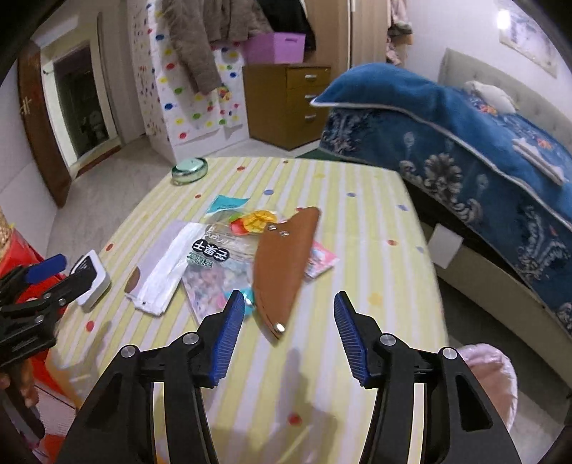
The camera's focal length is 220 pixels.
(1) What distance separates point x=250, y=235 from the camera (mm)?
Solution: about 241 mm
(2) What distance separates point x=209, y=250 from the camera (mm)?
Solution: about 218 mm
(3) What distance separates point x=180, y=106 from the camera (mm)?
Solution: about 1049 mm
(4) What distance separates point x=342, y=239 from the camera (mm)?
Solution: about 246 mm
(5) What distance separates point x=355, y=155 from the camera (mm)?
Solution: about 507 mm
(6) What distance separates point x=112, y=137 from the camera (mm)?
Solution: about 2354 mm
